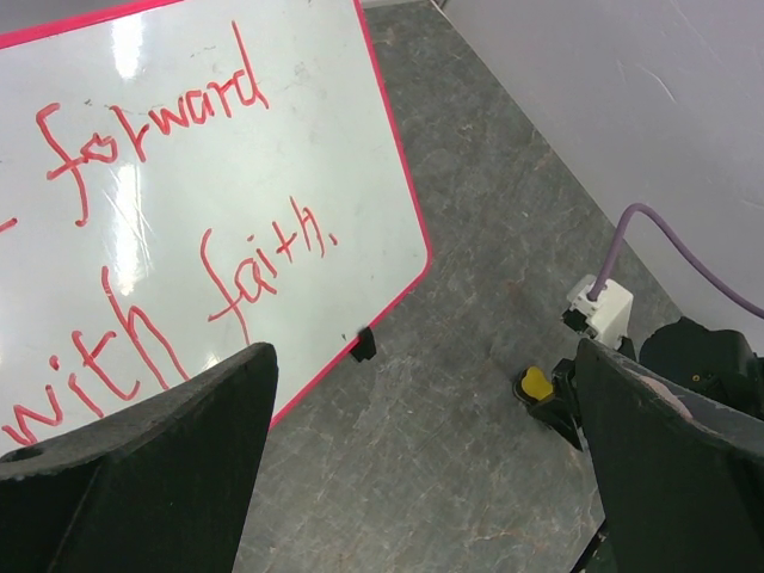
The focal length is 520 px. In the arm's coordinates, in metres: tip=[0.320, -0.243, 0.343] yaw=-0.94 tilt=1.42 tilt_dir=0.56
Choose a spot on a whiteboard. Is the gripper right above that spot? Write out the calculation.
Whiteboard: pixel (167, 205)
Going straight down, the gripper lands at: (252, 500)
Error right in the image ≈ -0.099 m
Error up in the image ≈ 0.149 m
Image right, in the arm's axes = (cos(yaw), sin(yaw)) = (cos(-0.94), sin(-0.94)) = (0.590, -0.808)
Image up, in the arm's axes = (-sin(yaw), cos(yaw)) = (0.808, 0.590)
Move = error right × image right + error up × image up = -0.099 × (0.590, -0.808) + 0.149 × (0.808, 0.590) = (0.062, 0.168) m
Target = tip + move = (0.320, -0.243) + (0.062, 0.168) = (0.382, -0.075) m
Distance to move = √(0.062² + 0.168²) = 0.179 m
Lined up (within 0.02 m)? 0.179 ≥ 0.02, so no
